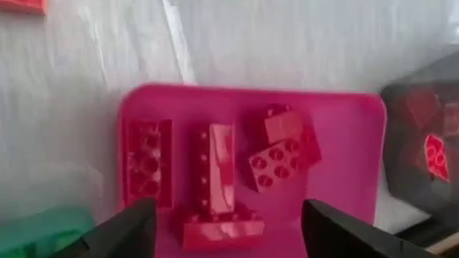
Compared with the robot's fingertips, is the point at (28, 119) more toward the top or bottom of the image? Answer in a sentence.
The point at (28, 119) is nearer the top of the image than the robot's fingertips.

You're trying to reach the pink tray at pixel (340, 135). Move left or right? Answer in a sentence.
For the pink tray at pixel (340, 135), it's right.

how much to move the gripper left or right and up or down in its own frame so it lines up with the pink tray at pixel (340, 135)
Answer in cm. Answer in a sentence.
Move 10.5 cm right and 2.7 cm down.

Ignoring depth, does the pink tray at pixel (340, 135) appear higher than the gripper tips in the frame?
Yes.

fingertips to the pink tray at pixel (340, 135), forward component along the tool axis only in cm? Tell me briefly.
Approx. 17.2 cm.

